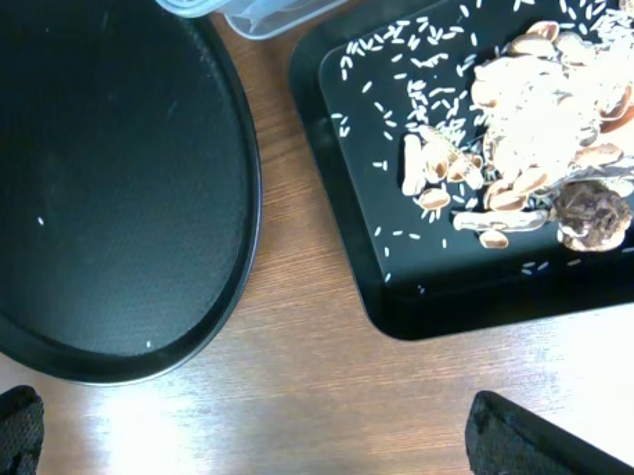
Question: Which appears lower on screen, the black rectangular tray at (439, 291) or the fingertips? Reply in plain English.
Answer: In the picture, the fingertips appear lower than the black rectangular tray at (439, 291).

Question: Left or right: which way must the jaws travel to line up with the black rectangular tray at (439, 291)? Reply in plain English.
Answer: Horizontally, the black rectangular tray at (439, 291) is offset from the gripper to the right.

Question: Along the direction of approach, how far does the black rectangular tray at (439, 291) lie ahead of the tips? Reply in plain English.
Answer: The remaining forward travel before the fingers are even with the black rectangular tray at (439, 291) is 18.3 cm.

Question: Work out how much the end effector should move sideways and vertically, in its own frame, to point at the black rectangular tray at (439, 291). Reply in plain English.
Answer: The alignment correction needed for the black rectangular tray at (439, 291) in the gripper frame is 12.1 cm to the right and 7.6 cm down.

